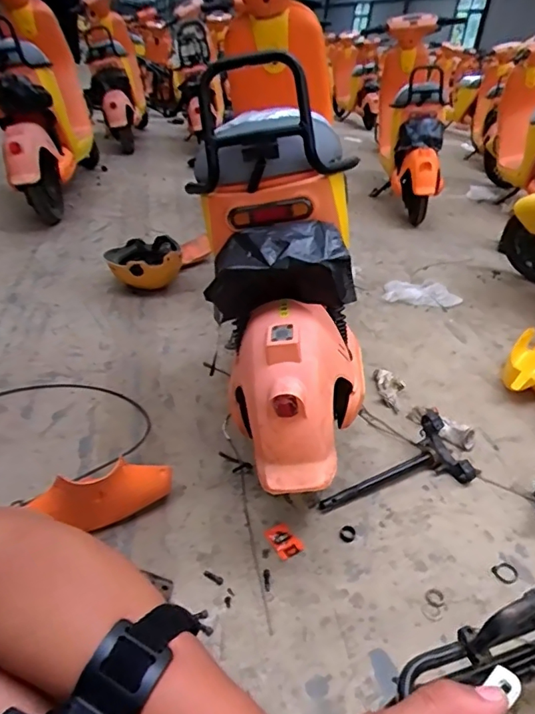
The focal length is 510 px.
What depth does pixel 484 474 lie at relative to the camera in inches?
46.08

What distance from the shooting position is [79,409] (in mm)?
1192

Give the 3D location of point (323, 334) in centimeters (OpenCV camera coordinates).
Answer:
(9.9, -4.0, 88.9)

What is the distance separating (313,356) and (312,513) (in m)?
0.37

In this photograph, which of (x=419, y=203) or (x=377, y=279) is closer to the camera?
(x=377, y=279)

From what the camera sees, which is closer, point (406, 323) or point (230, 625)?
point (230, 625)

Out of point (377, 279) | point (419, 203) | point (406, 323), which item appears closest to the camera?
point (406, 323)

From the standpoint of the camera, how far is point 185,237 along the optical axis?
224.7 cm

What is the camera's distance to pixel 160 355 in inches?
55.05

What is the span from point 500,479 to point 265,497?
0.56m

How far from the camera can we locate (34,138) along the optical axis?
1623 millimetres

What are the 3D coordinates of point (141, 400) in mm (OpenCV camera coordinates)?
(-305, 106, 1224)

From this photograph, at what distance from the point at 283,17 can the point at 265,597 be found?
1.39m

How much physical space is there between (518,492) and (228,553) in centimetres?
67.2

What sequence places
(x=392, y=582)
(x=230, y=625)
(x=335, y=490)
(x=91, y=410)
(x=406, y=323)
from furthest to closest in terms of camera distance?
1. (x=406, y=323)
2. (x=91, y=410)
3. (x=335, y=490)
4. (x=392, y=582)
5. (x=230, y=625)

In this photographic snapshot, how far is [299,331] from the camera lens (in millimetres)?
836

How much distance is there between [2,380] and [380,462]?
92.5 cm

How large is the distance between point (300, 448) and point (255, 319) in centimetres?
24.9

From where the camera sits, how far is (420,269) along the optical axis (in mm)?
2244

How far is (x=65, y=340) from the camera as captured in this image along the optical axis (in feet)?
4.61

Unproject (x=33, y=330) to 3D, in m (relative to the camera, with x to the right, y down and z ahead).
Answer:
(-0.650, -0.074, 1.406)

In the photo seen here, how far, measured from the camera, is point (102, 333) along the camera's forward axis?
4.744 ft

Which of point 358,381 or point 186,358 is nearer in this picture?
point 358,381
